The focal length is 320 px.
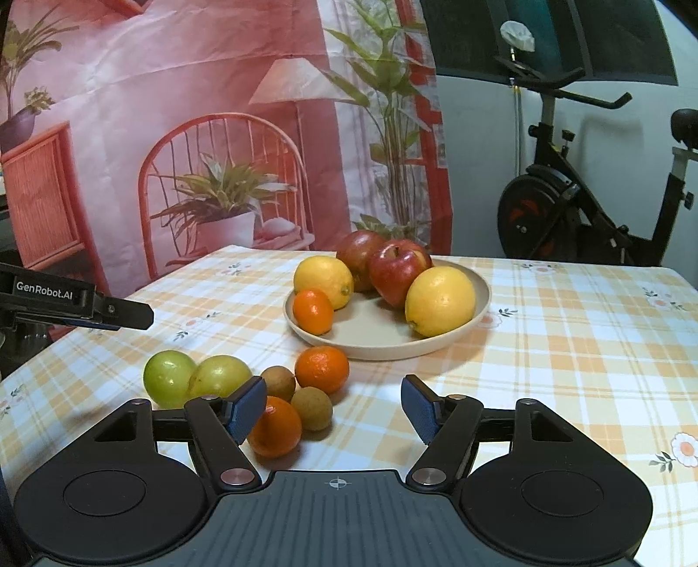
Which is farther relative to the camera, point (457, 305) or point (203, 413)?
point (457, 305)

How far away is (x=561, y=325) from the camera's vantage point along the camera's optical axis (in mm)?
243

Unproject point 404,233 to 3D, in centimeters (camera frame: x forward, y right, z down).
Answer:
(95.6, 21.4, -21.9)

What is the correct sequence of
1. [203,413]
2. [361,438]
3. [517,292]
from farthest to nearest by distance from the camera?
[517,292] > [361,438] > [203,413]

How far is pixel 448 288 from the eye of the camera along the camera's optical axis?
236 millimetres

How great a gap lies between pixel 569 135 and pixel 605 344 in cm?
108.0

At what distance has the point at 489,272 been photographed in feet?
1.226

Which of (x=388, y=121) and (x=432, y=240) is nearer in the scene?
(x=388, y=121)

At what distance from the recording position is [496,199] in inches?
54.65

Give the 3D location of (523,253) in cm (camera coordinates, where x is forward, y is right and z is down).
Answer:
(122.2, 81.8, -22.4)

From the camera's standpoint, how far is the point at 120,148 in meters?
0.535

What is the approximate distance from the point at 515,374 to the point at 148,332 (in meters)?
0.387

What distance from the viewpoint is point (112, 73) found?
17.78 inches

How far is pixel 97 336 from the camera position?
1.195ft

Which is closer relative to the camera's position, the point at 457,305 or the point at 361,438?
the point at 361,438

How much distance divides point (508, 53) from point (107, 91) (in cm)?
179.3

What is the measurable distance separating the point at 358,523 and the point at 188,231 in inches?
29.40

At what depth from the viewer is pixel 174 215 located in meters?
0.653

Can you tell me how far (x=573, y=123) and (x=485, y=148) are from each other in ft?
1.556

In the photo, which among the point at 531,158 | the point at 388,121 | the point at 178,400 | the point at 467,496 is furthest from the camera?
the point at 531,158

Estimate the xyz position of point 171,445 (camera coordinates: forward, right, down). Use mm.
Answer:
(170, -100, 86)

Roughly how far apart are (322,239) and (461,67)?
1321 mm

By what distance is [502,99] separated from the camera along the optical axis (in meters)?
1.204
